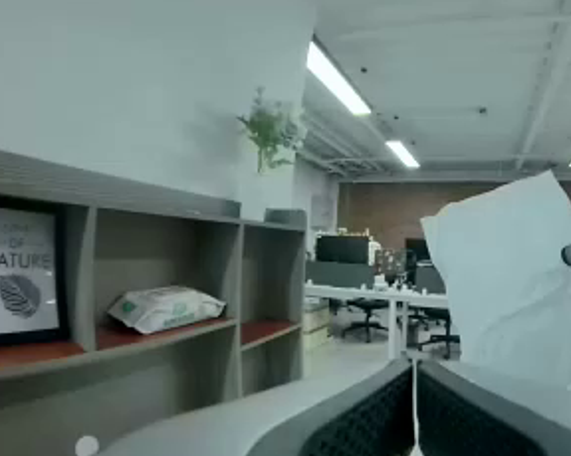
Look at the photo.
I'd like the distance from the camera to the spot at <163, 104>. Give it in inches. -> 25.8 in
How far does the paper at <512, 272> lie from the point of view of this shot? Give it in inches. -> 11.0 in
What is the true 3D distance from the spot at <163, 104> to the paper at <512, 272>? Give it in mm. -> 724 mm
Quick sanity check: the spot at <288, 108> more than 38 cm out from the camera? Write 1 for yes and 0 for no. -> 1
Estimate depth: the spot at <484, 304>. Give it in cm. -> 28.8 cm
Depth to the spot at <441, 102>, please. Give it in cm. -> 277.6 cm
